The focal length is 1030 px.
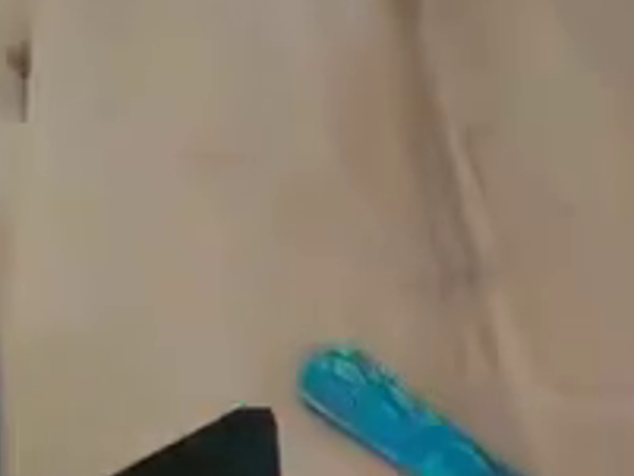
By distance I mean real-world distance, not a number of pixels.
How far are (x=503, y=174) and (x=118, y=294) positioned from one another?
115 millimetres

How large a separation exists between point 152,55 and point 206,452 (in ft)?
0.914

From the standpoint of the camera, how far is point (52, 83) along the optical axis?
0.352 metres

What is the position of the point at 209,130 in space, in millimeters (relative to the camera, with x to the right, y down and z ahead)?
(-32, -33, 331)

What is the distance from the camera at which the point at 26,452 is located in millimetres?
260

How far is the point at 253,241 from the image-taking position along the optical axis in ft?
0.978

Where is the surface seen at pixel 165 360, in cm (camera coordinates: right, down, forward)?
(-3.8, 3.2, 27.4)

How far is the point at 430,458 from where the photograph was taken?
0.803ft

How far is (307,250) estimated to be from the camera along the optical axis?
11.58 inches

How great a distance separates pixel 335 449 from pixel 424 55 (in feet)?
0.493

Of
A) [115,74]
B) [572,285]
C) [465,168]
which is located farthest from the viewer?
[115,74]

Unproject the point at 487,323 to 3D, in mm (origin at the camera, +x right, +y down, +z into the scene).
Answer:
(46, 23, 271)

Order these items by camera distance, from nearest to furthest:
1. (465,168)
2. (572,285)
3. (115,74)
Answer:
(572,285), (465,168), (115,74)

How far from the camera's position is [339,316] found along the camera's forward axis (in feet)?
0.911

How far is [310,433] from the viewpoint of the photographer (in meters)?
0.255

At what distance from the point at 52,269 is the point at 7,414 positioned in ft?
0.153

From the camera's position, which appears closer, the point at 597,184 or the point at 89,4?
the point at 597,184

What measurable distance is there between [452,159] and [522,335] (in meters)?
0.069

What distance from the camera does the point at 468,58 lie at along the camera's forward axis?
34.2cm

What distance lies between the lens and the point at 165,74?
0.350m

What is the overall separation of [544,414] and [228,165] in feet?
0.413

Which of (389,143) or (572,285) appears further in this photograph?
(389,143)
